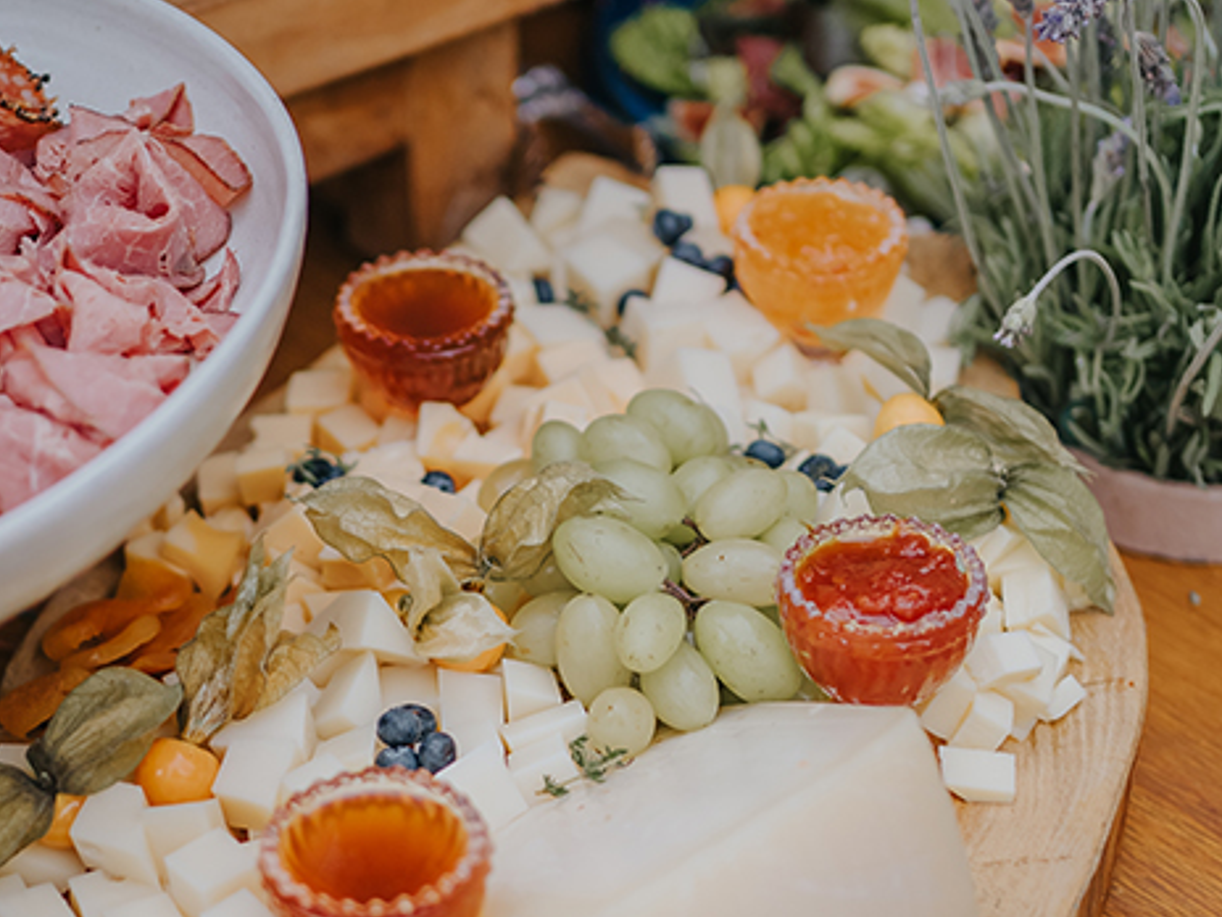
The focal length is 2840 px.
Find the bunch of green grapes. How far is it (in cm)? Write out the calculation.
Position in the image: (667, 573)
Edge pixels: (636, 754), (686, 393)
Span in the image = sqrt((686 - 636)^2 + (754 - 393)^2) = 364 px
Real span: about 12.7 cm
Distance from the camera = focal length * real span / span in the image = 2840 * 12.7 / 364 = 99.1 cm
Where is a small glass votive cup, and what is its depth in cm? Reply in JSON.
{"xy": [383, 910], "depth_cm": 83.1}
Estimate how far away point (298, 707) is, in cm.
97.1
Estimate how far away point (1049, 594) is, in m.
1.028
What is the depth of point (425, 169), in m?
1.271
